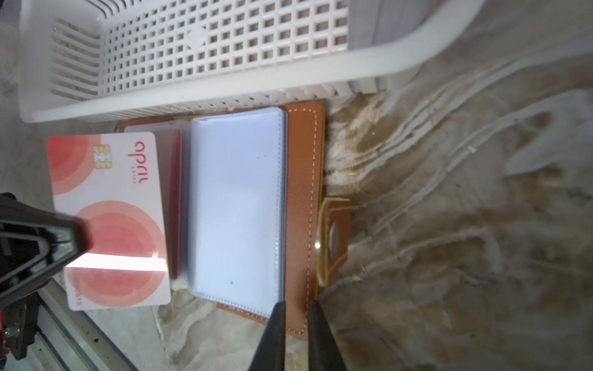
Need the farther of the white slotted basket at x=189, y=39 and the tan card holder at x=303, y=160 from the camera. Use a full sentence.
For the white slotted basket at x=189, y=39 versus the tan card holder at x=303, y=160, the deeper object is the white slotted basket.
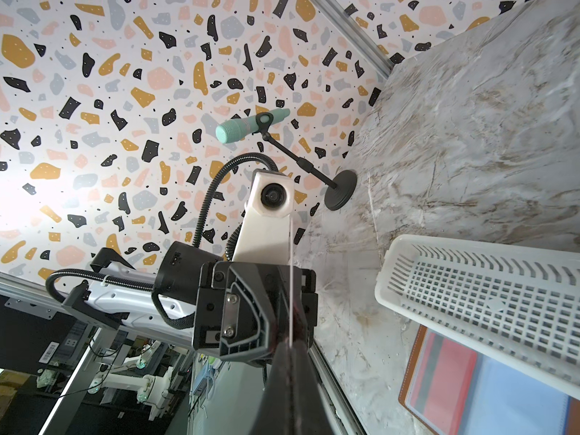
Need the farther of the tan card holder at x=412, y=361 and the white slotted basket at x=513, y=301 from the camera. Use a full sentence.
For the tan card holder at x=412, y=361 versus the white slotted basket at x=513, y=301, the deeper object is the tan card holder.
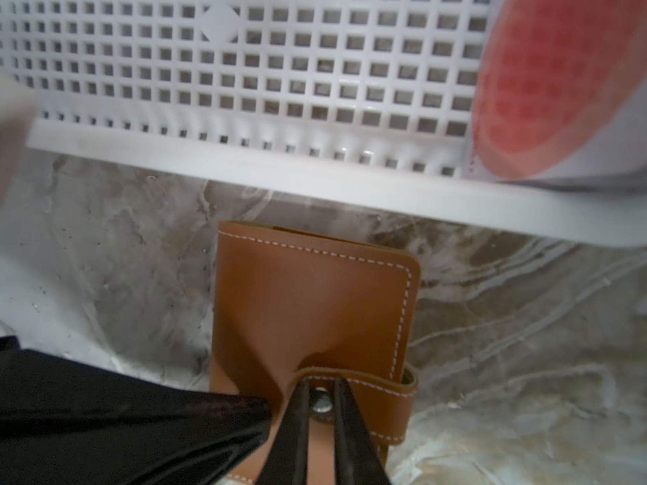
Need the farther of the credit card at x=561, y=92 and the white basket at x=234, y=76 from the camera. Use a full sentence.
For the credit card at x=561, y=92 versus the white basket at x=234, y=76, the deeper object is the white basket.
